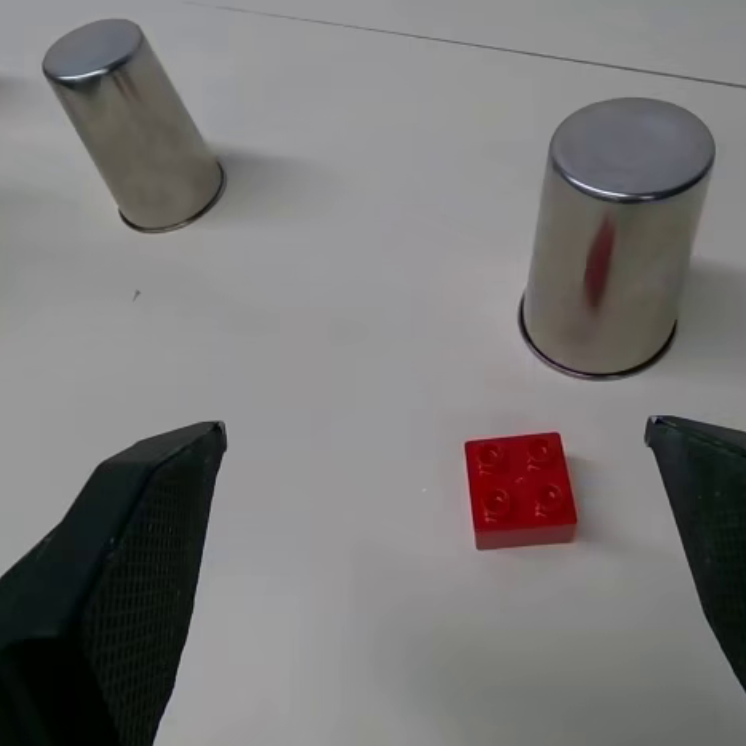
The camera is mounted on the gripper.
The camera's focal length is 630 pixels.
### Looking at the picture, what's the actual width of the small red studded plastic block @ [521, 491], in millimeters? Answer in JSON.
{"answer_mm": 30}

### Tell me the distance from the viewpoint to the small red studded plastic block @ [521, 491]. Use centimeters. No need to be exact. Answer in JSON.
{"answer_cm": 19}

